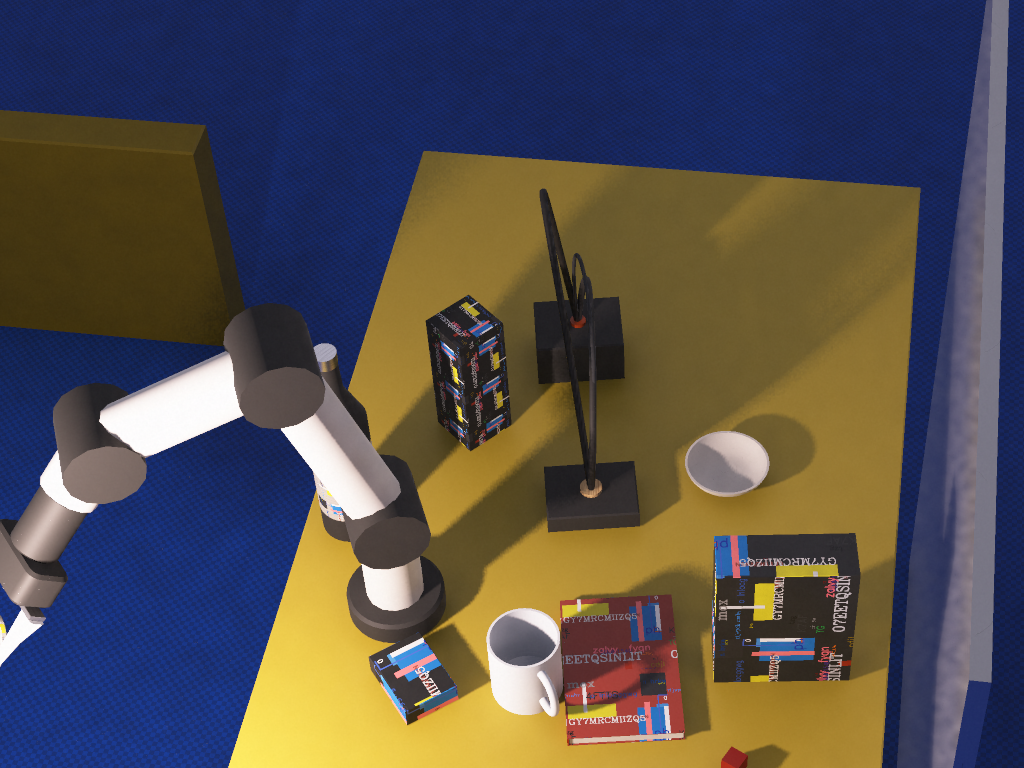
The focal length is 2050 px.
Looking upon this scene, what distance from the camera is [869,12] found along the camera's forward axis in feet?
15.274

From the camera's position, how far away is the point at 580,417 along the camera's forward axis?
254.0cm

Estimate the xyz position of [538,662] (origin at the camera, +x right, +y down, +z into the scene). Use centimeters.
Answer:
(3.1, 32.8, 241.1)

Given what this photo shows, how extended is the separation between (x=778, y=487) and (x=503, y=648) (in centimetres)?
43.1

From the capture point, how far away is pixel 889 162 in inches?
169.36

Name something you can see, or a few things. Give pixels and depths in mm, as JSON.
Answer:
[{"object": "bowl", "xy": [727, 463], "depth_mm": 2604}]

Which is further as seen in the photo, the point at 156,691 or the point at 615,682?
the point at 156,691

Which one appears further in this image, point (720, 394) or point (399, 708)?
point (720, 394)

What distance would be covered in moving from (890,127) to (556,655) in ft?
7.728

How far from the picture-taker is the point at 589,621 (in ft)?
7.985

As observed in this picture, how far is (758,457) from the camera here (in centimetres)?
259.5

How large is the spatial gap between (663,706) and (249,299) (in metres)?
1.990

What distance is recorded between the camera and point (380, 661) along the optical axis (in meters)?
2.395

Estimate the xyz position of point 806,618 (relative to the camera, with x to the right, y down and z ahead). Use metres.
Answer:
(0.329, 0.262, 2.288)

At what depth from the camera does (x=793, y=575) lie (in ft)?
7.327

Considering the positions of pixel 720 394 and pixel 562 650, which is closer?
pixel 562 650

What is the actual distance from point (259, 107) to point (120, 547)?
1.247 meters

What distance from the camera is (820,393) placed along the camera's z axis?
2.683m
